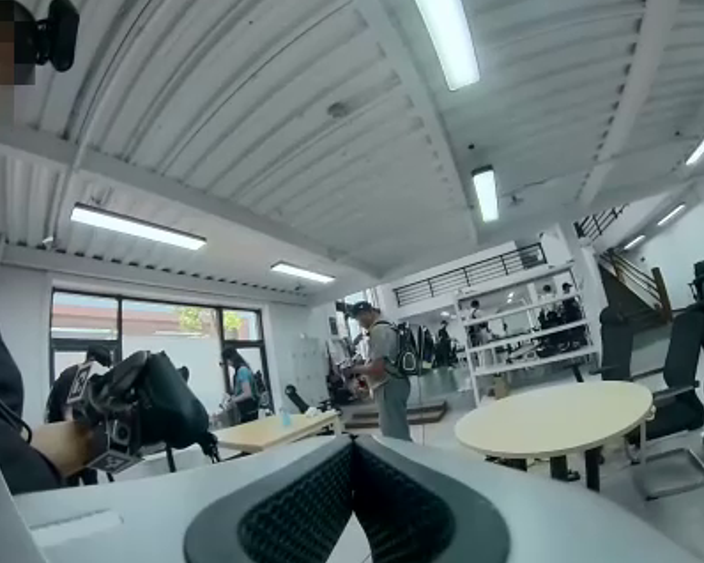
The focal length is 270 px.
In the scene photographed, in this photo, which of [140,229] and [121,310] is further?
[121,310]

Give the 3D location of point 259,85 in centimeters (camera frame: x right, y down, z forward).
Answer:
(-57.3, -122.9, 143.7)

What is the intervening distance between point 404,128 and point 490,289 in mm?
2878

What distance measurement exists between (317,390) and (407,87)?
16.440 ft

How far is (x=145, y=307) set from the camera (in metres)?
3.33

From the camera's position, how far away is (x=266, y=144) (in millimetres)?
1915

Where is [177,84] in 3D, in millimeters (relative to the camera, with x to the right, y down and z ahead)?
(-1027, -1197, 1245)

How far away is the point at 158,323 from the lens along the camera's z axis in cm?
342.0

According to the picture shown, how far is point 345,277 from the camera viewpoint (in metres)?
5.47

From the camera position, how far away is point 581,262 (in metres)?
3.43

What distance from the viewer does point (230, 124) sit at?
5.440 ft

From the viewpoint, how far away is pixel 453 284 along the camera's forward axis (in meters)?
8.80

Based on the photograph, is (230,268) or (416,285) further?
(416,285)

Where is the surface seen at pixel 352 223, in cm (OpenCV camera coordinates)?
(1.1, -74.8, 343.0)

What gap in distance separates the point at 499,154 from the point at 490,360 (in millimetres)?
4171

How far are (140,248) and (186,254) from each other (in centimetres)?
57.9

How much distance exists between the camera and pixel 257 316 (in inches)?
201.08

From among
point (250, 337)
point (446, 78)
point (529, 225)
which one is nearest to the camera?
point (446, 78)

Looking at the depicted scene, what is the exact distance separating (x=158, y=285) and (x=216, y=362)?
5.176 feet

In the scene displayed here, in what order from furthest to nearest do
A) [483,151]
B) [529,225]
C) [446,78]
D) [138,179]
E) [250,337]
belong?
[250,337] → [529,225] → [483,151] → [138,179] → [446,78]

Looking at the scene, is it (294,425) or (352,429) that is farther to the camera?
(352,429)

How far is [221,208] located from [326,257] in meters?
1.70

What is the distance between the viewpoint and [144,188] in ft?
5.76
